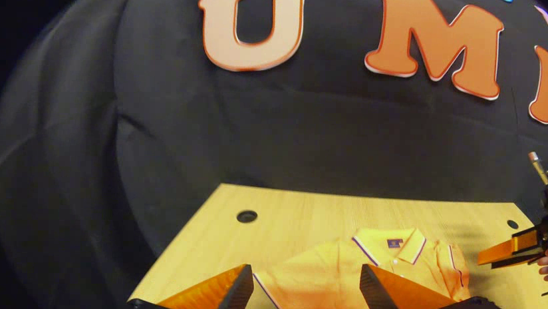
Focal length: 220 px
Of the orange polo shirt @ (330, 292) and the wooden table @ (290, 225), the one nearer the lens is the orange polo shirt.
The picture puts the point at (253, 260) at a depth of 389 mm.
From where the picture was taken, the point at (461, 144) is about 418 mm away.
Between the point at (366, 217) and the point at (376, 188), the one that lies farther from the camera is the point at (376, 188).
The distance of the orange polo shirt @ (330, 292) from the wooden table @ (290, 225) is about 223 mm.
